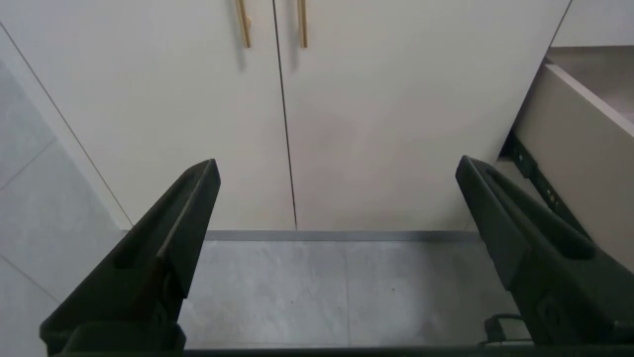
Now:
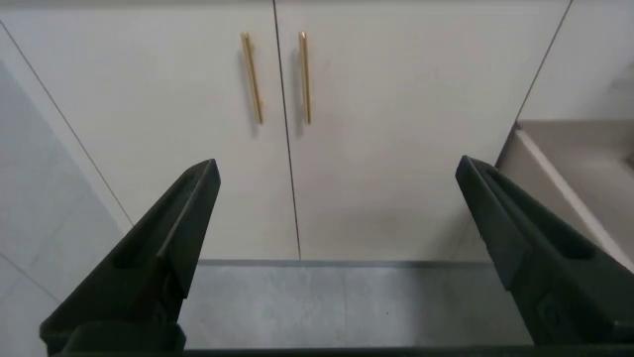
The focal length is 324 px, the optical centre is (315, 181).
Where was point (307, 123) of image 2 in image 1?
[303, 48]
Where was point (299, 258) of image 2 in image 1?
[296, 228]
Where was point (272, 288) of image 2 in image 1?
[266, 263]
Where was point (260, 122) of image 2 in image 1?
[247, 46]
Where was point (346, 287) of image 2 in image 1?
[347, 262]
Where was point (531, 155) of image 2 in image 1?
[567, 86]
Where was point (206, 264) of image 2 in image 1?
hidden
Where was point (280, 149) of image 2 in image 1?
[273, 87]
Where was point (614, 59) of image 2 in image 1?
out of view
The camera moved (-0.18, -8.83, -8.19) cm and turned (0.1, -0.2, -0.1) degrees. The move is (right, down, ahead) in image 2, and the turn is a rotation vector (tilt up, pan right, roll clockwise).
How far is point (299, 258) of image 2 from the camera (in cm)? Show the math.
Same point in image 1: (296, 228)
Lens distortion: small
With the camera's turn undone = (296, 228) rotated by (-0.1, 0.2, 0.1) degrees = (297, 229)
Parallax in y = 229 - 258 = -29 px
Pixels from centre = 229 - 181 = 48 px
Depth = (focal length * move down - pixels from centre * move ahead) / parallax = (324 * (-8.83) - 48 * (-8.19)) / (-29) = (-2860.92 - (-393.12)) / (-29) = -2467.8 / (-29) = 85.1 cm
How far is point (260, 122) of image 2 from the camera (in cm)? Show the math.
Same point in image 1: (247, 46)
Lens distortion: small
With the camera's turn undone = (247, 46) rotated by (-0.1, 0.2, 0.1) degrees = (248, 47)
Parallax in y = 47 - 122 = -75 px
Pixels from centre = 47 - 181 = -134 px
Depth = (focal length * move down - pixels from centre * move ahead) / parallax = (324 * (-8.83) - (-134) * (-8.19)) / (-75) = (-2860.92 - 1097.46) / (-75) = -3958.38 / (-75) = 52.8 cm
